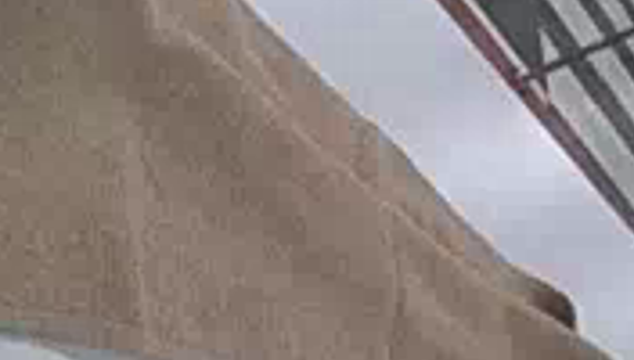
> Estimate depth: the point at (x=574, y=196). I need it in cm. No need to be exact. Spell it out.
eighty-three centimetres
> I need the actual distance from the point at (x=185, y=88) to the point at (x=574, y=196), not the on-screen one. I need it in cm. No need to be exact. Spell it out.
fifty-six centimetres
> Work out whether the point at (x=117, y=117) or the point at (x=606, y=81) is the more distant one.
the point at (x=606, y=81)
> how far away is the point at (x=225, y=304) from the camera in this shot
I need it in cm. No need to be exact. Spell it out.
thirty-five centimetres
> Check which of the point at (x=210, y=235) and the point at (x=549, y=120) is farther from the camera.
the point at (x=549, y=120)
> Give me the range from the camera to the point at (x=185, y=88). I need it in cm. No need to be exact. Spell it out.
thirty-six centimetres
> The point at (x=117, y=117) from the point at (x=549, y=120), distance (cm)? No need to be exact. Spell it out.
three hundred seventy-four centimetres
